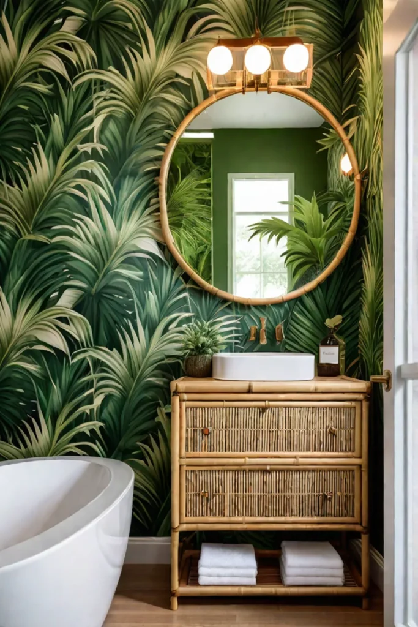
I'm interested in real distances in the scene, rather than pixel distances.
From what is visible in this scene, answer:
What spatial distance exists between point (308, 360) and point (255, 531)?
0.92 metres

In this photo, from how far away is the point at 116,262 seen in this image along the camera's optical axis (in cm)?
249

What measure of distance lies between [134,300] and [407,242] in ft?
4.50

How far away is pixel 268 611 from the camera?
2.02 m

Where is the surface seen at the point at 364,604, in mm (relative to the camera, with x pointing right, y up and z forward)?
(611, -1141, 2018)

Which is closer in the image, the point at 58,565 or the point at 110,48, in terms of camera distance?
the point at 58,565

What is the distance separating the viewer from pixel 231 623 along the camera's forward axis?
1.93 meters

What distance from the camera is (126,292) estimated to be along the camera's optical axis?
2.49 metres

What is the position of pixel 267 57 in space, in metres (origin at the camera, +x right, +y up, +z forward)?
(0.25, 1.12, 2.25)

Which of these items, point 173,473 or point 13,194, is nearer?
point 173,473

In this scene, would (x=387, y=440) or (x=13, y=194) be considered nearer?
(x=387, y=440)

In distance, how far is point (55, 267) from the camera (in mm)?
2498

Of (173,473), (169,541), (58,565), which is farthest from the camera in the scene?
(169,541)

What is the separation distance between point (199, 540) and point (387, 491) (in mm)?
1198

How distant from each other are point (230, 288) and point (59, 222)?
89cm

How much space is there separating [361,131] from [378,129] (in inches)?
7.8

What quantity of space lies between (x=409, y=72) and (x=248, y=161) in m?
1.07

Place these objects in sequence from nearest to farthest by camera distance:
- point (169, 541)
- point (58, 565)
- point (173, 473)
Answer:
point (58, 565), point (173, 473), point (169, 541)

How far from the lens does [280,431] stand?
203cm

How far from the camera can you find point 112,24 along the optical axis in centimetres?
249

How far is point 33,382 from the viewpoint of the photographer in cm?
250

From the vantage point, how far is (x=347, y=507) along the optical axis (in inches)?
79.4

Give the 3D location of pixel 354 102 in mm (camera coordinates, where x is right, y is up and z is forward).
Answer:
(684, 994, 2420)
